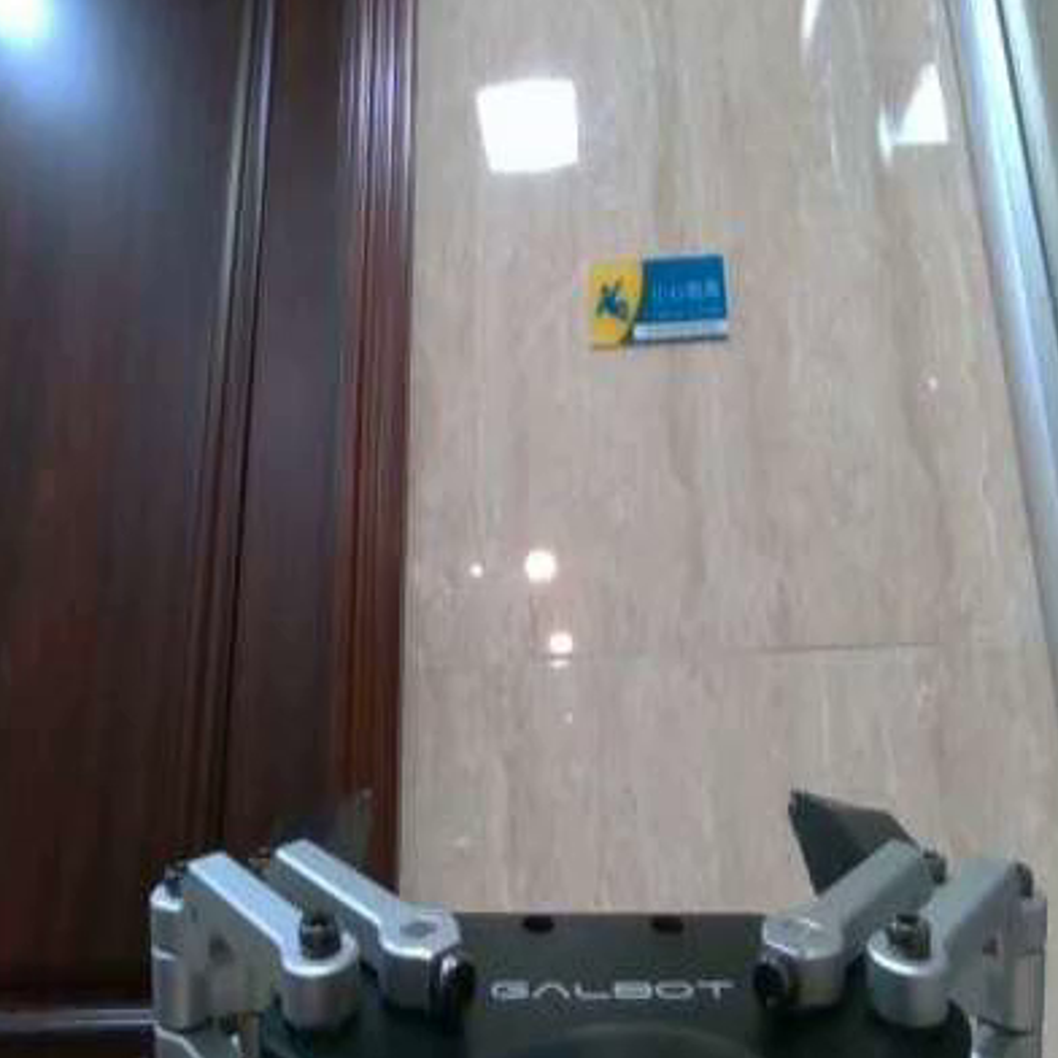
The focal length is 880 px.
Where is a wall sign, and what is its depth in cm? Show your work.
Position in the image: (657, 298)
Edges: (590, 305), (725, 295)
Size in pixels = √((725 − 590)² + (305 − 295)²) = 135 px
Physical size ≈ 11.7 cm
Depth = focal length × physical size ÷ size in pixels = 880 × 11.7 ÷ 135 = 76.3 cm
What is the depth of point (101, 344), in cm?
89.2
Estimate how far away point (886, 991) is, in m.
0.120
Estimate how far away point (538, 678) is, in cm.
68.2
